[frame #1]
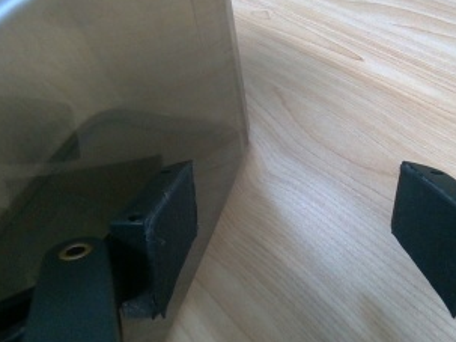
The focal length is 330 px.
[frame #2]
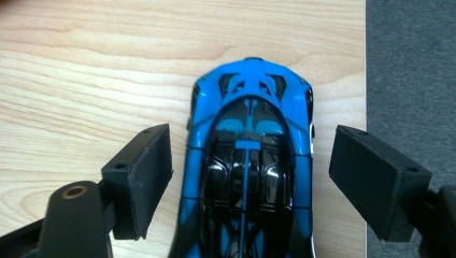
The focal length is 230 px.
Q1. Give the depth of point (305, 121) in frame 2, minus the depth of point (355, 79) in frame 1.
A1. -10.1 cm

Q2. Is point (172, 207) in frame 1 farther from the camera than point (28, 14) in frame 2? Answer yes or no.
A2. no

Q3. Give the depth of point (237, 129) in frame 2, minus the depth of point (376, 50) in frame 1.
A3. -11.4 cm

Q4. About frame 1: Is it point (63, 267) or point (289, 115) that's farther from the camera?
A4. point (289, 115)

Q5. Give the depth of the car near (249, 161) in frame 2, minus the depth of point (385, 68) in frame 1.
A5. -10.8 cm

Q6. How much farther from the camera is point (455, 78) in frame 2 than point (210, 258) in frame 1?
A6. 63.0 cm

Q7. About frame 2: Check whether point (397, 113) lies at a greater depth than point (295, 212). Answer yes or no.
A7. yes

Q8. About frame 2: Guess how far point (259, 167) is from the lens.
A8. 9.1 cm

